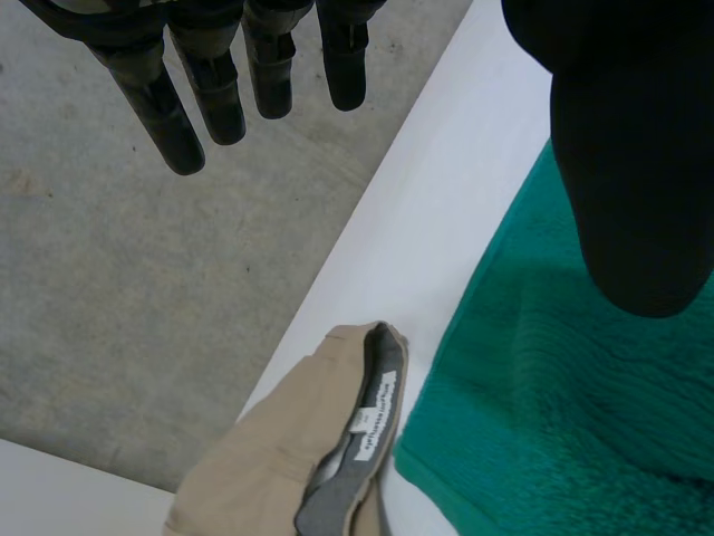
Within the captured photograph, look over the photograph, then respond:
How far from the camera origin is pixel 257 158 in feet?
2.146

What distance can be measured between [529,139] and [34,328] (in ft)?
2.146

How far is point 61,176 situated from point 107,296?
0.170m

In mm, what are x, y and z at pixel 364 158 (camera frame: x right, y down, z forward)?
(10, -183, 705)

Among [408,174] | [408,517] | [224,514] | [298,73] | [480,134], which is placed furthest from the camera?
[298,73]

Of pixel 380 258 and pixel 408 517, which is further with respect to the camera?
pixel 380 258

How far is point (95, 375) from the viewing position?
623mm

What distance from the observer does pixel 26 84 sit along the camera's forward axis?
55.4 centimetres

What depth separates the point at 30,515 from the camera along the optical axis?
1.742ft

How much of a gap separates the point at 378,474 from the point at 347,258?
351 millimetres

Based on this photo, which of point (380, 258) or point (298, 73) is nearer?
point (380, 258)

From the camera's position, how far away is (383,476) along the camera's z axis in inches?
11.42

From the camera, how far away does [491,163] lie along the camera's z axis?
15.03 inches

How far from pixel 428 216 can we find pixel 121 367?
0.498 metres

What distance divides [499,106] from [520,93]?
28 mm

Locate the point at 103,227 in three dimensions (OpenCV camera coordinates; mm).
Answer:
(-353, -62, 602)

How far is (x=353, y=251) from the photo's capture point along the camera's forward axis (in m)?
0.597

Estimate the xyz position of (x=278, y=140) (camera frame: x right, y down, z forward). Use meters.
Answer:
(-0.120, -0.199, 0.661)

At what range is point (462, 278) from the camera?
1.090 ft

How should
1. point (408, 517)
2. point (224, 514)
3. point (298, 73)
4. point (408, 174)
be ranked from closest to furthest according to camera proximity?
point (408, 517) < point (224, 514) < point (408, 174) < point (298, 73)

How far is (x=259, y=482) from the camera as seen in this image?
338 mm

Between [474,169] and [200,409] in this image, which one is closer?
[474,169]

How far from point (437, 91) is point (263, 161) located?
0.275 meters
